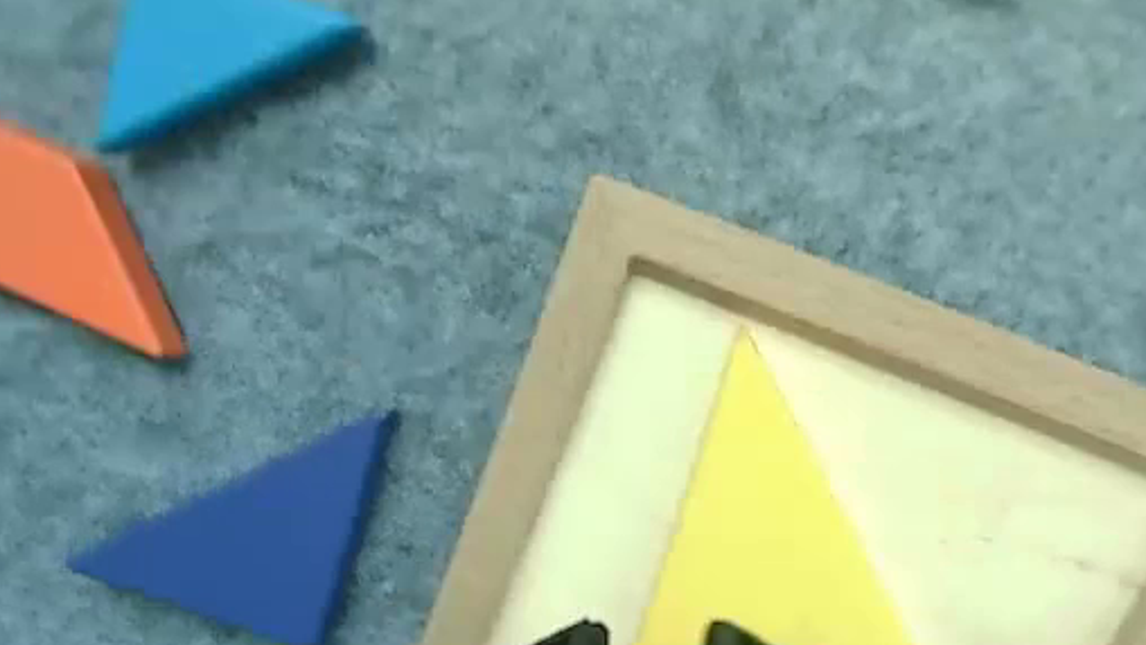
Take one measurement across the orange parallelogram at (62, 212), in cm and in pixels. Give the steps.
Real size ≈ 2.5 cm
Edge pixels: (23, 298), (87, 158)
Size in pixels = √((87 − 23)² + (298 − 158)²) = 154 px
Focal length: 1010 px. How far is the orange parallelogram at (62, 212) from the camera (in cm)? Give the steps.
Distance = focal length × real size ÷ size in pixels = 1010 × 2.5 ÷ 154 = 16.4 cm
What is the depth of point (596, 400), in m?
0.167
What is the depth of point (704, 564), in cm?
17.1
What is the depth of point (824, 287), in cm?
15.8
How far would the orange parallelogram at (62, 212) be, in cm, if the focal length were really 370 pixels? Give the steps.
Distance = focal length × real size ÷ size in pixels = 370 × 2.5 ÷ 154 = 6.0 cm
